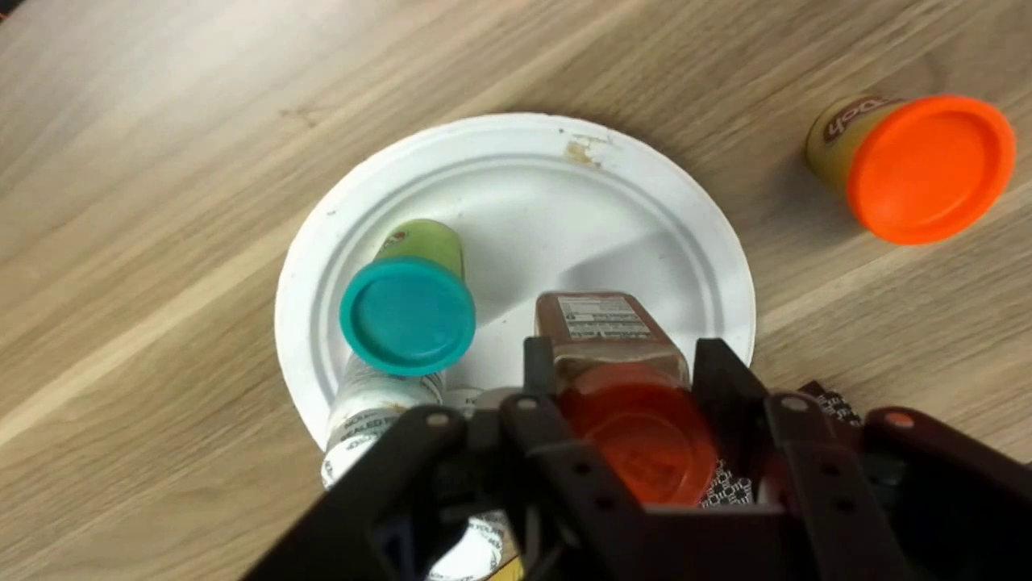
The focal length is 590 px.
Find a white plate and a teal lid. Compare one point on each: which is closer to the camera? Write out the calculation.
White plate: at (578, 215), depth: about 26.1 cm
Teal lid: at (406, 305), depth: about 22.1 cm
Depths: 22.1 < 26.1
Answer: teal lid
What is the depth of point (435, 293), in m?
0.217
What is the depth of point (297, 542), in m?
0.086
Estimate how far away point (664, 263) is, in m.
0.269
